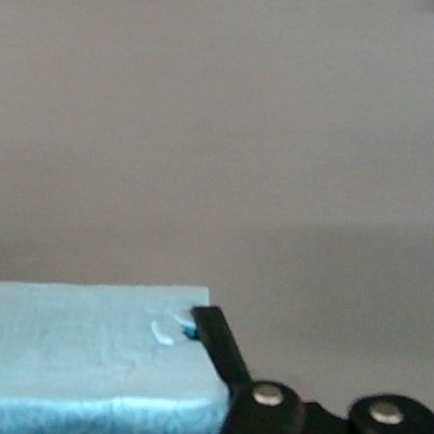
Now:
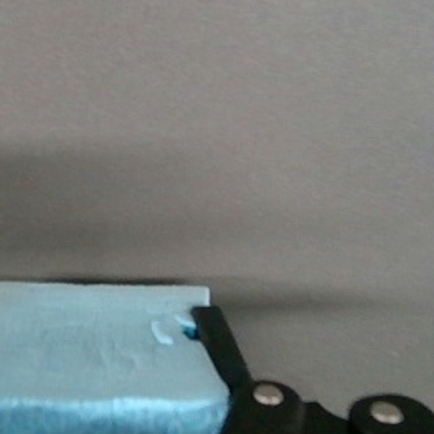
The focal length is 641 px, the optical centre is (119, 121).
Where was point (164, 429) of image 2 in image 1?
moved
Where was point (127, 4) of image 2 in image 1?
out of view
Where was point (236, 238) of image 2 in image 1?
out of view
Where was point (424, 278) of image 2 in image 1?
out of view
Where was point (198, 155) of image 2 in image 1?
out of view
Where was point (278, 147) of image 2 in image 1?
out of view
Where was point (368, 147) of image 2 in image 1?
out of view
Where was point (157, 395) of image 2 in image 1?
moved
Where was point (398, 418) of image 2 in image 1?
on the gripper
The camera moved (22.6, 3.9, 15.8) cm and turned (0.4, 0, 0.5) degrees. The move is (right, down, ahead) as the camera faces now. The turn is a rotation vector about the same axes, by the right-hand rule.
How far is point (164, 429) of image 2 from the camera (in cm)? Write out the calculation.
Same point in image 1: it moved, so can't triangulate
Depth ~ 11.3 cm
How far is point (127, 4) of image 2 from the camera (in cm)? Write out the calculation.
Same point in image 1: out of view, so can't triangulate
Depth ~ 17.6 cm
